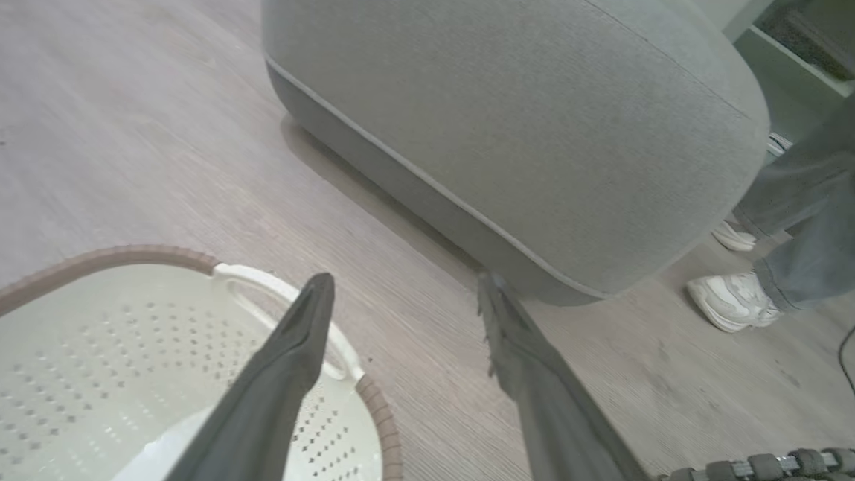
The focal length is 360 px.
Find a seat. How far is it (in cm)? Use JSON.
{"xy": [522, 132], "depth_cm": 35.9}
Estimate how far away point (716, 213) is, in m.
0.335
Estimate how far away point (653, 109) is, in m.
0.304
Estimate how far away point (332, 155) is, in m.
0.583
